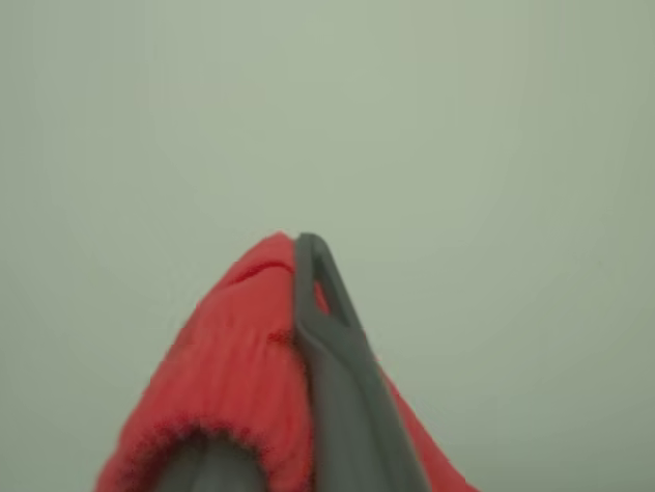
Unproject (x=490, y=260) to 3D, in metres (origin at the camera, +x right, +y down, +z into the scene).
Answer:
(0.237, 0.021, 0.793)

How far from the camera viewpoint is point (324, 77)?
0.789 metres

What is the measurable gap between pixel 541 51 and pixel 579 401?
20.00 inches

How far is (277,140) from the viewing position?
2.609 ft

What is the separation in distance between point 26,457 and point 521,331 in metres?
0.845

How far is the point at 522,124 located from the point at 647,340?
363mm

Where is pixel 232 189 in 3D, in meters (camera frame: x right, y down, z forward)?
(-0.152, -0.091, 0.801)

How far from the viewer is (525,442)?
2.629ft

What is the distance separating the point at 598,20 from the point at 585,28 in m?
0.020

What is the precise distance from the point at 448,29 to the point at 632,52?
0.818ft

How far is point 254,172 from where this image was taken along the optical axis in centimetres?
79.9

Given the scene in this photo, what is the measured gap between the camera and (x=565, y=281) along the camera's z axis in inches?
31.06

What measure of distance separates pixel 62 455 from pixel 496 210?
0.813 m

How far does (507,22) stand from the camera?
0.763m

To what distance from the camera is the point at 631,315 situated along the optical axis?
786 mm

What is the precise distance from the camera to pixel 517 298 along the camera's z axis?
0.793 metres

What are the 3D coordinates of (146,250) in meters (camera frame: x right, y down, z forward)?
(-0.297, 0.006, 0.806)

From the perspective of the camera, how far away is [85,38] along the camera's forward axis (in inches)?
31.10
